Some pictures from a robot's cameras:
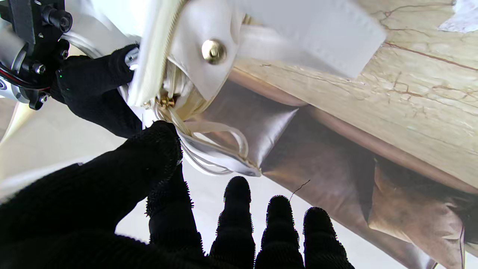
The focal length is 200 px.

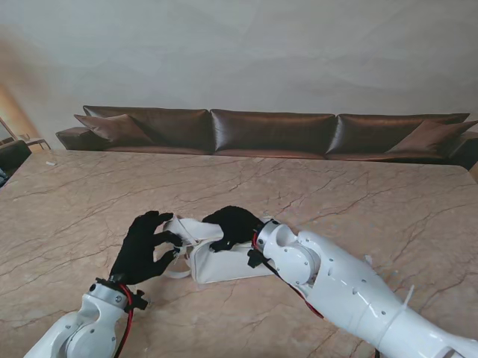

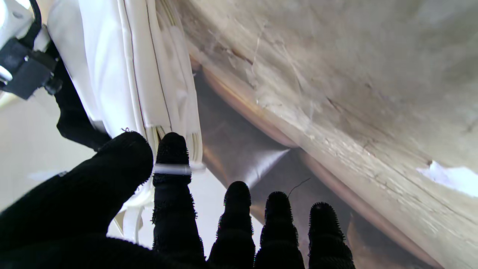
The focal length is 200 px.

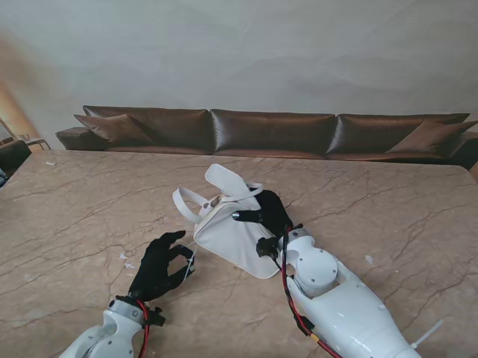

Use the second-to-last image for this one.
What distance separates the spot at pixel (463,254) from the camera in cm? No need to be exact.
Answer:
22 cm
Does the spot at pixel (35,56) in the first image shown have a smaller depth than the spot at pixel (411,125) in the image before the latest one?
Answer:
no
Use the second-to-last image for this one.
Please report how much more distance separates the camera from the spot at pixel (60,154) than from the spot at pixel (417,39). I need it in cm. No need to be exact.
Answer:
62 cm
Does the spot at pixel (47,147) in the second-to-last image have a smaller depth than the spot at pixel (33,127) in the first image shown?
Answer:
yes
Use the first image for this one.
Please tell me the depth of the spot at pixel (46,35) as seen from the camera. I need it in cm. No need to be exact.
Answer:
17 cm
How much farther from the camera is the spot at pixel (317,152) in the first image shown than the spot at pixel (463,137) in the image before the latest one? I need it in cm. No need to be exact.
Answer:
43 cm
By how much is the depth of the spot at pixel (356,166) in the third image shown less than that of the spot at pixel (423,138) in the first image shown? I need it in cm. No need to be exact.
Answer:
6 cm
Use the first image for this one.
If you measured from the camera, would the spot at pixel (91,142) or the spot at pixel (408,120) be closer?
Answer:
the spot at pixel (408,120)
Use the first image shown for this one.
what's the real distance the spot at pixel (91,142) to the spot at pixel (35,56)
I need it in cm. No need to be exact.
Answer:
63 cm
